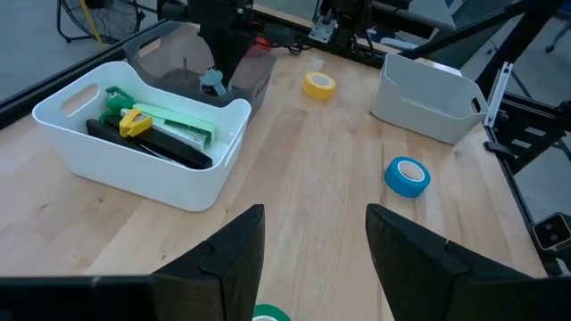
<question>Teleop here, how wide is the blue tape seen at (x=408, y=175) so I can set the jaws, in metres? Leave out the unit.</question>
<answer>0.061</answer>
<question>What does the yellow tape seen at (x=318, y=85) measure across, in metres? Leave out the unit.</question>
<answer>0.062</answer>
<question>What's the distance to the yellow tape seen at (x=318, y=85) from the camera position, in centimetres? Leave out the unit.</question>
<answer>55.2</answer>
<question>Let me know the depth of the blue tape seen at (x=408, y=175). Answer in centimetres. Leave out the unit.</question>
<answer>42.8</answer>
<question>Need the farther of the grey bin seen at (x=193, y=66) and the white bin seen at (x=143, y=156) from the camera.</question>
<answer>grey bin</answer>
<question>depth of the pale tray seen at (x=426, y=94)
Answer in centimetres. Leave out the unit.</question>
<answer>63.1</answer>
